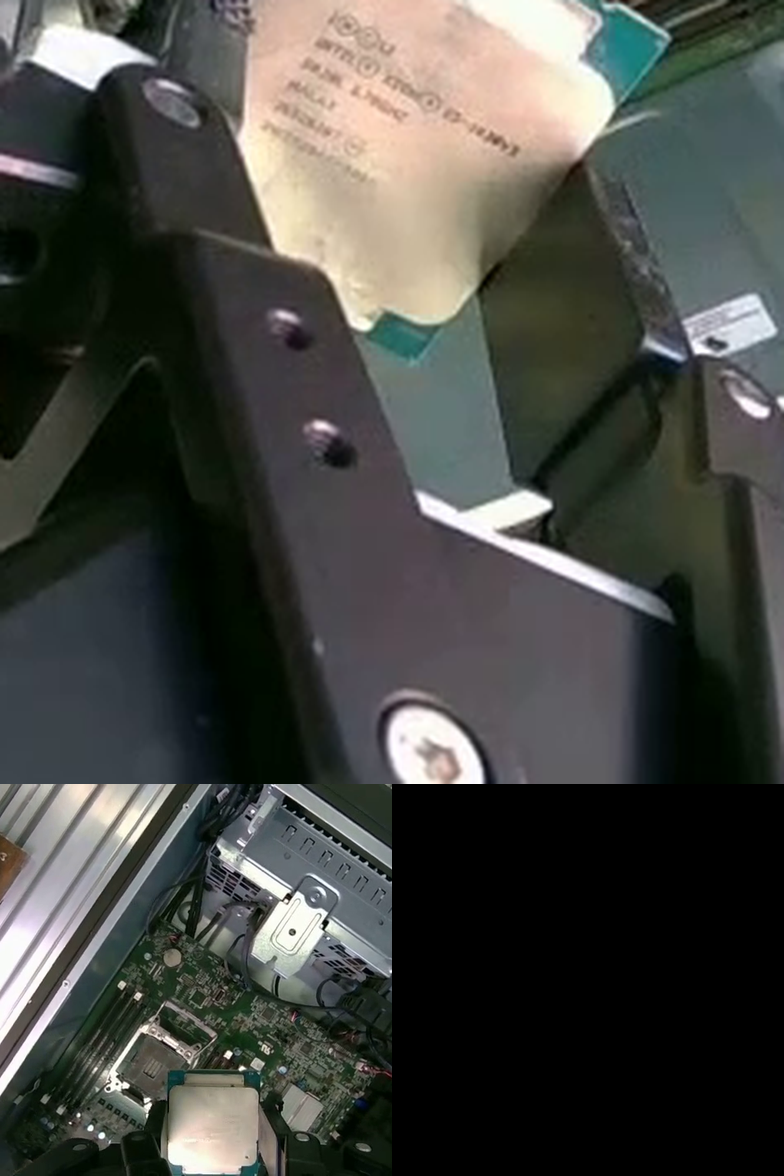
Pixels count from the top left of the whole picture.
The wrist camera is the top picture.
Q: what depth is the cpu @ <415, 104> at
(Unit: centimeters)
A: 15 centimeters
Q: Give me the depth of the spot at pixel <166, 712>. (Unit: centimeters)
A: 7 centimeters
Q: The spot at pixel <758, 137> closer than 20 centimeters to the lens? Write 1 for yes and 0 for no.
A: 0
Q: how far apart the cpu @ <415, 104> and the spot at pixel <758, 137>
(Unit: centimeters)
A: 21 centimeters
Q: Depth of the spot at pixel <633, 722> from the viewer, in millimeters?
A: 89 millimeters
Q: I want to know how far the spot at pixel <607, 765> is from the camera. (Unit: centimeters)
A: 8 centimeters
